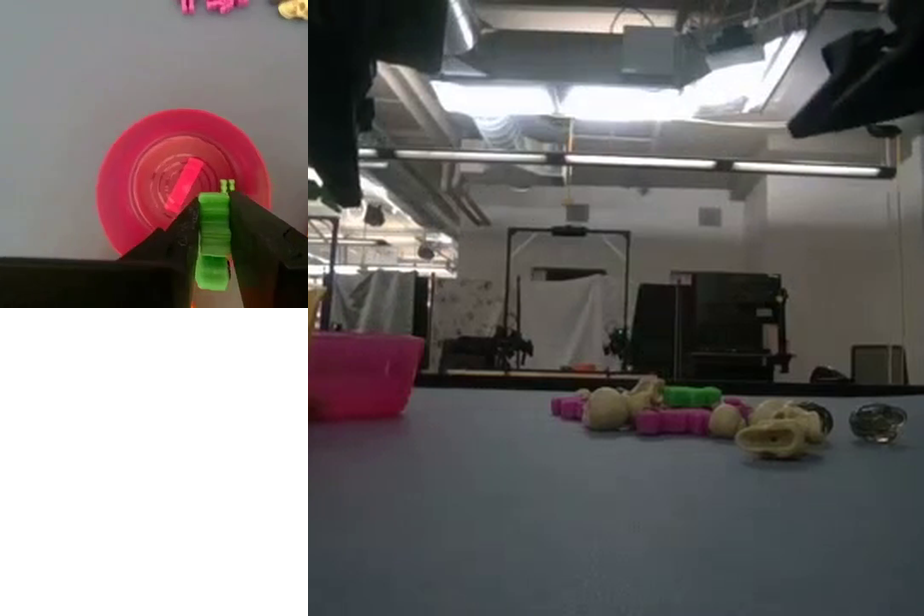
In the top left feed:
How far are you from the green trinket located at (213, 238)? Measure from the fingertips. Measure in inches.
About 0.6 in
